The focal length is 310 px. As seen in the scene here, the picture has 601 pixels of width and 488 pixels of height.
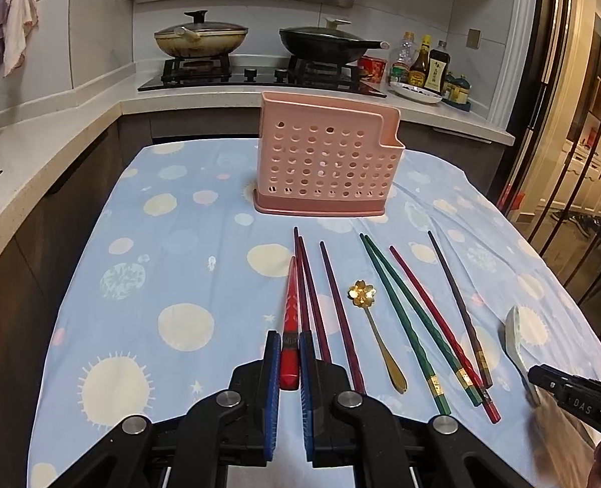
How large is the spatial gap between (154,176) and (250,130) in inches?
16.35

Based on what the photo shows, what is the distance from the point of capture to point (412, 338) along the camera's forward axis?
265 millimetres

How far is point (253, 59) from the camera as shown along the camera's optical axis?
112.9 cm

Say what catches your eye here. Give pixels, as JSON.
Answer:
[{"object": "red chopstick", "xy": [290, 315]}]

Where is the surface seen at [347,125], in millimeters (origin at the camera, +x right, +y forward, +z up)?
(54, 332, 136)

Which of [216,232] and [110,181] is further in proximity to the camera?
[110,181]

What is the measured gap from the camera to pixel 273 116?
318mm

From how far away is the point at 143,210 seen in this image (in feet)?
1.21

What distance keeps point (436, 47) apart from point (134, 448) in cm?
150.0

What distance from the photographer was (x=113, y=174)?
2.210 ft

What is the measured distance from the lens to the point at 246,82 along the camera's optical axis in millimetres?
789

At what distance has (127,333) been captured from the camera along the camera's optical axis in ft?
0.75

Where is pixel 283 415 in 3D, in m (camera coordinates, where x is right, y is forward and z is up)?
(-0.012, 0.200, -0.125)

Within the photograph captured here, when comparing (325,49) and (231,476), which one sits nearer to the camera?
(231,476)

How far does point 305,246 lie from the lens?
0.35 metres

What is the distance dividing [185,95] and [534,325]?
0.84 m

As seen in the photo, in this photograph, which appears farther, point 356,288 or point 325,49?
point 325,49

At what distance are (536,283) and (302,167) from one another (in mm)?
382
